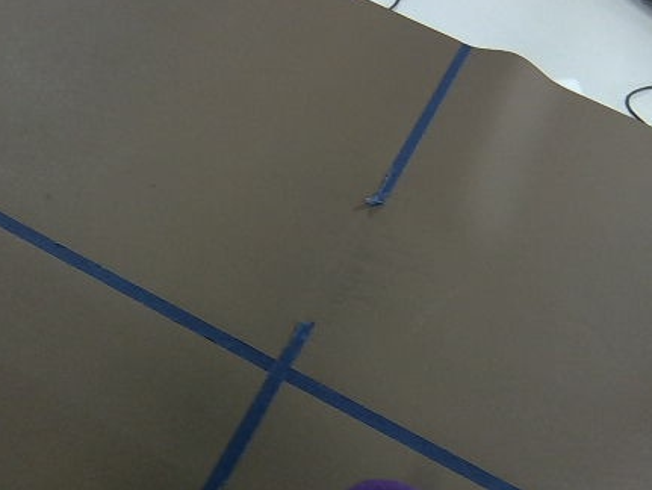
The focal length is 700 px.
quick q: the spot at 493,120 farther from cam than the spot at 6,466? (yes/no)
Answer: Yes.
Depth reading at the spot at 9,173? (Unit: centimetres) Use a full sentence.
Answer: Measured from the camera, the spot at 9,173 is 48.3 cm away.
Tell me if the spot at 191,471 is farther away than the spot at 575,313. (yes/no)
Answer: No.
Estimate the camera's range to the spot at 501,344. (Unit: centimetres) Use a full sentence.
Answer: From the viewpoint of this photo, the spot at 501,344 is 48.0 cm away.
How far do you reckon the spot at 152,244 is from the spot at 9,173? (Unit: centimetres) Use a full sentence.
Answer: The vector from the spot at 152,244 to the spot at 9,173 has a length of 11.4 cm.
Tell me the distance from the viewpoint to the spot at 152,244. (Unit: centimetres) Use a full sentence.
Answer: Looking through the camera, the spot at 152,244 is about 47.1 cm away.
